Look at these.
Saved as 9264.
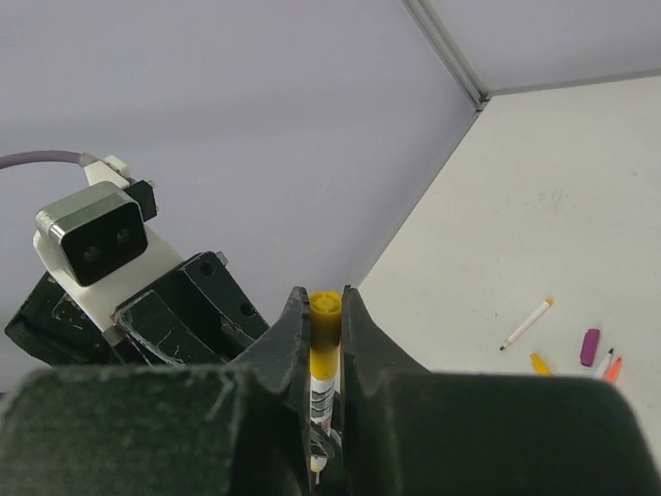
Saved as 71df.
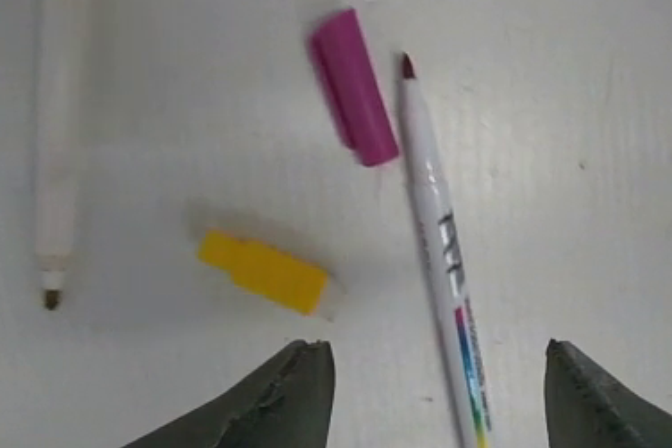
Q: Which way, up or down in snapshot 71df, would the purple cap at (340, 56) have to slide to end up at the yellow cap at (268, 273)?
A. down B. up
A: A.
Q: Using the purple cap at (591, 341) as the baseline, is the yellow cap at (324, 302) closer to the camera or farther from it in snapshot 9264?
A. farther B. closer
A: B.
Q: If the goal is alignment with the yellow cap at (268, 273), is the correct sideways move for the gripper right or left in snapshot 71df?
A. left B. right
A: A.
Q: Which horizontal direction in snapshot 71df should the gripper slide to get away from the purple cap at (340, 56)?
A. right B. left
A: A.
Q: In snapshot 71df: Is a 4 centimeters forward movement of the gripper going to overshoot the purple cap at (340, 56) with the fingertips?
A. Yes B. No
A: B.
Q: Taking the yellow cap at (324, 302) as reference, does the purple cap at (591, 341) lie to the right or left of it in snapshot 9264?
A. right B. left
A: A.
